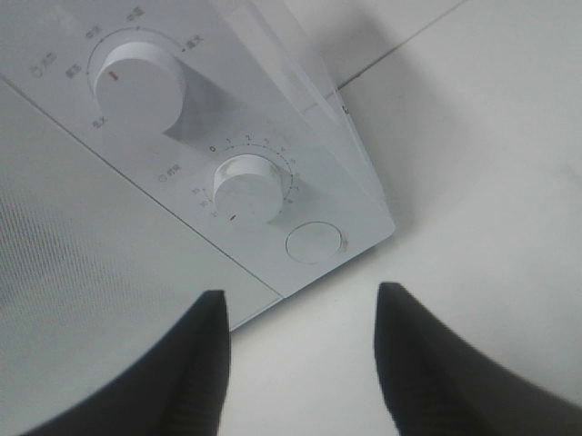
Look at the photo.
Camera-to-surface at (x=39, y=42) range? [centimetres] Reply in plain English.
Maybe 19.5 centimetres.
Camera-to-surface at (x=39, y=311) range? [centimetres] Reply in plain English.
Maybe 28.8 centimetres.
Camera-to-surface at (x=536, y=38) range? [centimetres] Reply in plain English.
Maybe 35.8 centimetres.
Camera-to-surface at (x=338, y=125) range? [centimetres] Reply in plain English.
Maybe 32.6 centimetres.
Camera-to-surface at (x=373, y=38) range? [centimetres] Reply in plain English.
Maybe 52.5 centimetres.
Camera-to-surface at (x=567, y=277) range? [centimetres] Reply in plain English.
Maybe 22.2 centimetres.
